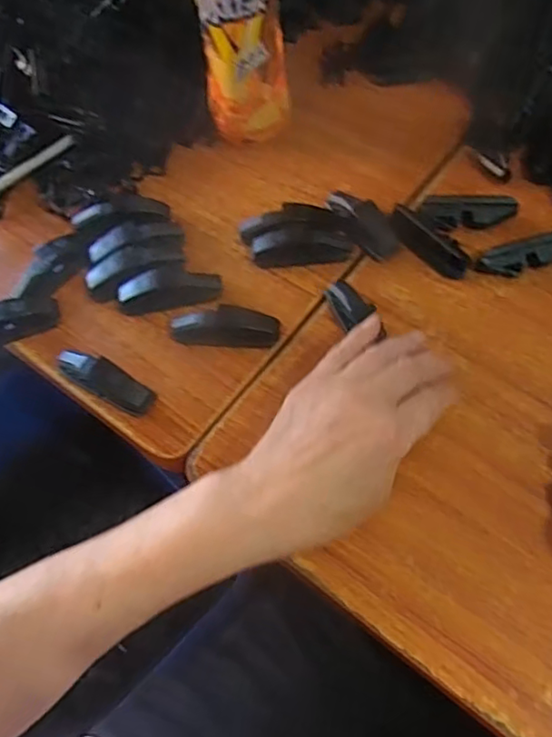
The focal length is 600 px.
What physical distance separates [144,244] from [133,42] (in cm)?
20.1

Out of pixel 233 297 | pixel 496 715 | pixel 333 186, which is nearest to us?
pixel 496 715

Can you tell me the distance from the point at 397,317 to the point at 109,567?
244 millimetres

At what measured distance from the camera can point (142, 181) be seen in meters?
0.50

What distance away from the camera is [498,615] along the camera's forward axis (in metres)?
0.33

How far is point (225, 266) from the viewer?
449 mm

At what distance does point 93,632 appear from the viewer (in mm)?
305

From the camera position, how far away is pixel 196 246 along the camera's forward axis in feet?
1.51

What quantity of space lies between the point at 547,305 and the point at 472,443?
0.12 metres

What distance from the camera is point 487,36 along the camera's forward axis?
0.53 m

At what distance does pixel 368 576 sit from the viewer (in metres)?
0.34

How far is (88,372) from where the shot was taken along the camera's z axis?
0.40 meters

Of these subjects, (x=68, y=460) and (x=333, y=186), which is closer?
(x=333, y=186)

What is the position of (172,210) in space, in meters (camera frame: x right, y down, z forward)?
(-0.082, -0.125, 0.478)

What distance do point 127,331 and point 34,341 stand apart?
0.219ft

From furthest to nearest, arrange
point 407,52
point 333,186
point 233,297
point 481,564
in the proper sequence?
1. point 407,52
2. point 333,186
3. point 233,297
4. point 481,564

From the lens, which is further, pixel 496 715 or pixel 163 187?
pixel 163 187

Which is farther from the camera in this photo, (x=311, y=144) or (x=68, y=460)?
(x=68, y=460)

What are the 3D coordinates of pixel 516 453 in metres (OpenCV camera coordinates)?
(0.150, 0.053, 0.369)

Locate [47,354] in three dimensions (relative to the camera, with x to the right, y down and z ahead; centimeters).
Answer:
(-16.2, -0.9, 42.8)

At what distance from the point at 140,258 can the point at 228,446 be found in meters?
0.16

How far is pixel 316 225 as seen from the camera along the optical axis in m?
0.44

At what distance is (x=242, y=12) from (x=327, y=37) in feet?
0.63
